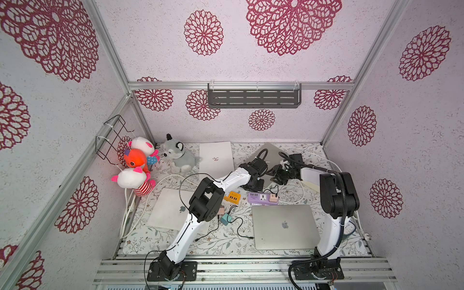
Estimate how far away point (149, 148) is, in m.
0.971
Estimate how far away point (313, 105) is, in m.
1.064
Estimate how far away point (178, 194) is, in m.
0.594
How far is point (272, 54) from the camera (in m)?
0.845
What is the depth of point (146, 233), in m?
0.861
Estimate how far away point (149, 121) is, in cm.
113.6
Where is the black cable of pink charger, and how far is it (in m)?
(218, 217), 0.901 m
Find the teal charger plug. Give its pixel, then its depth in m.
(226, 219), 0.866 m
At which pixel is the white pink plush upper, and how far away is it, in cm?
(142, 144), 95.6 cm
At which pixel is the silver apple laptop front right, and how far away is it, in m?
(276, 227), 0.865 m
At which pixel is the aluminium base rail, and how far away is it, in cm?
(109, 271), 77.0 cm
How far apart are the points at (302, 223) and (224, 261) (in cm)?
41.0
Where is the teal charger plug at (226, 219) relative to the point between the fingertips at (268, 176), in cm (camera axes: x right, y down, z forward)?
-23.6, 19.4, -16.6
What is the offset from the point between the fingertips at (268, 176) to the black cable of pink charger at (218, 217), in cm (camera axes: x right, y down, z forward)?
-27.6, 19.5, -13.1
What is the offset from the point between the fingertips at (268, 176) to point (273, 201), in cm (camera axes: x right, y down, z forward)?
0.5, 12.0, -10.8
